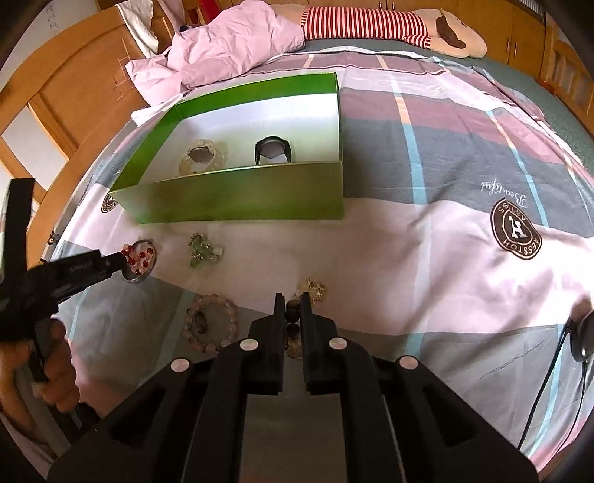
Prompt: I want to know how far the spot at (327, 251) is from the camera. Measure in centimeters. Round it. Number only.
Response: 20

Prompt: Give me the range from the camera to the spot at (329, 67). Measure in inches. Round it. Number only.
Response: 17

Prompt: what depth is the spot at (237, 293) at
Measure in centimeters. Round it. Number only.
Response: 20

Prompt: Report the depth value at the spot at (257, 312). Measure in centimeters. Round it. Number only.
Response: 18

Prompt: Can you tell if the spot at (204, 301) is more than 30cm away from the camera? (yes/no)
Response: No.

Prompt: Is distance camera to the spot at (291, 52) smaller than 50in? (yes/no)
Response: Yes.

